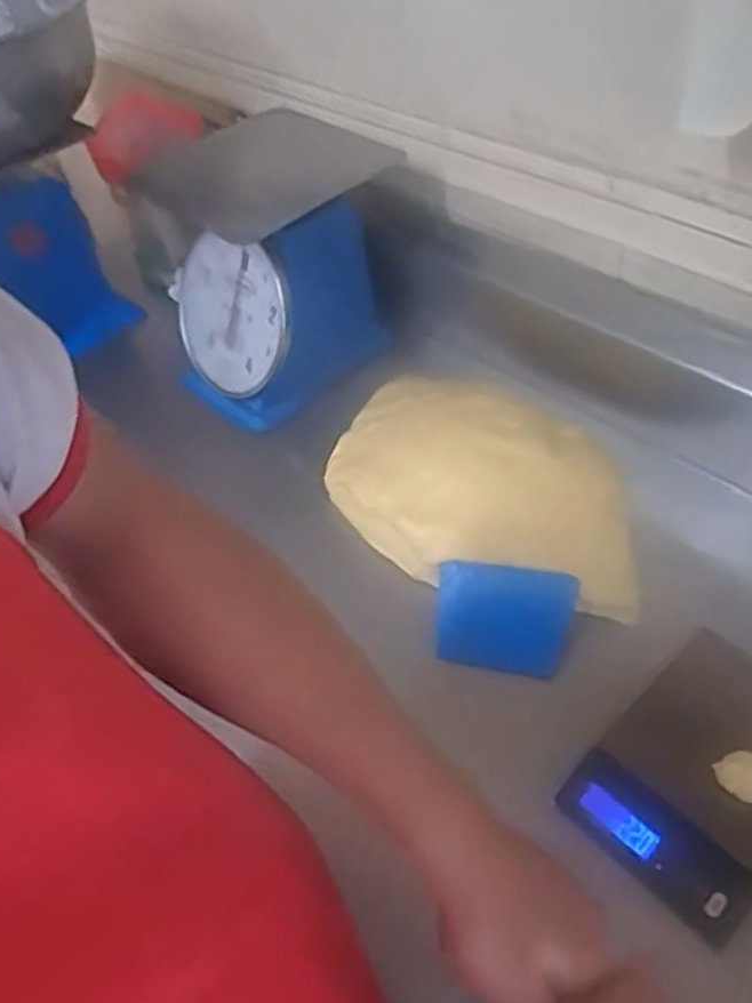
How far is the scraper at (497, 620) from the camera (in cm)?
74.5
